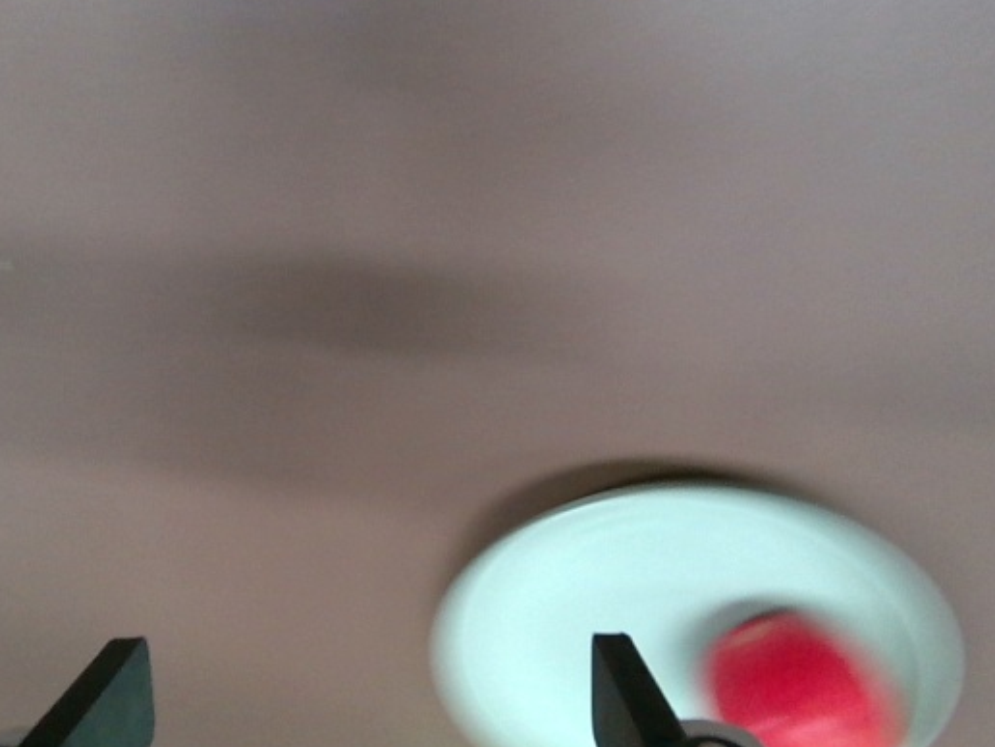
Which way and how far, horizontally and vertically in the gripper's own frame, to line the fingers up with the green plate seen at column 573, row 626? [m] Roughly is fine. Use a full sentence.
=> To line the gripper up with the green plate seen at column 573, row 626 in its own frame, it should move 0.09 m to the right and 0.09 m down.
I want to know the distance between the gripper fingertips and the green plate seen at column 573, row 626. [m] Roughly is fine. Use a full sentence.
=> Right now, the green plate seen at column 573, row 626 is 0.25 m from the gripper tips.
